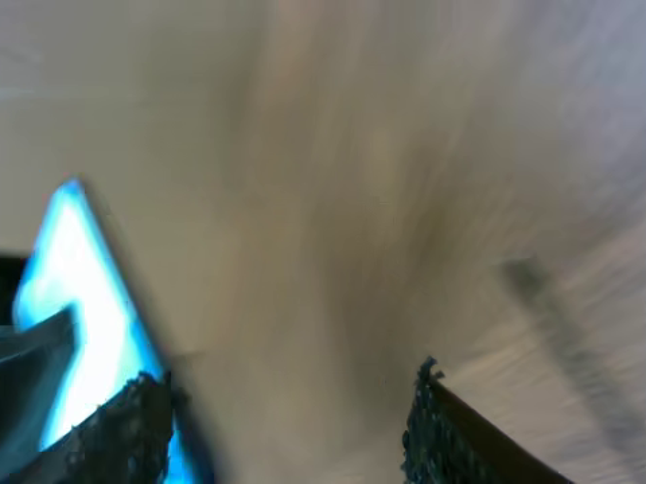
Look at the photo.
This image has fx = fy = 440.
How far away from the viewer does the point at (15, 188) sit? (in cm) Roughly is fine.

approximately 46 cm

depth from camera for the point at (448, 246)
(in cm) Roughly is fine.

approximately 32 cm

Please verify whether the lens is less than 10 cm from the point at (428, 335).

no

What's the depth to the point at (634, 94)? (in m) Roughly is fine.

approximately 0.21 m

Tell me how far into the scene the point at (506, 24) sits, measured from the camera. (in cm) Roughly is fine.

approximately 25 cm

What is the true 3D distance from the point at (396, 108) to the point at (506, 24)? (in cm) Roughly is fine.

approximately 10 cm

